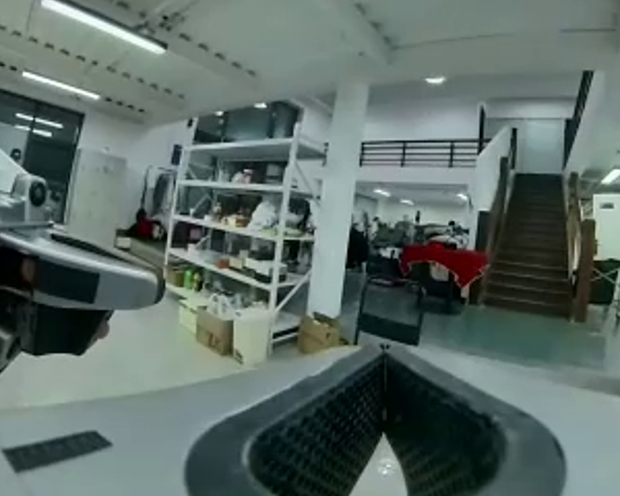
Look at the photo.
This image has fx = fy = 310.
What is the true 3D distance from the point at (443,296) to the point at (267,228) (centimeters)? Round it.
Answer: roughly 276 centimeters
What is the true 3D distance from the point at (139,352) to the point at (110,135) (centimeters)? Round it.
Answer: roughly 487 centimeters
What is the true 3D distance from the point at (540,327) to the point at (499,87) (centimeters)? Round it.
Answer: roughly 626 centimeters
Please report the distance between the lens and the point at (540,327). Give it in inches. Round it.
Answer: I'd say 110 inches.
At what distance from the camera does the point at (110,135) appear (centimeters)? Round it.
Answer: It's 552 centimeters away.
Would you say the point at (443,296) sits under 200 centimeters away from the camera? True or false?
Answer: False.
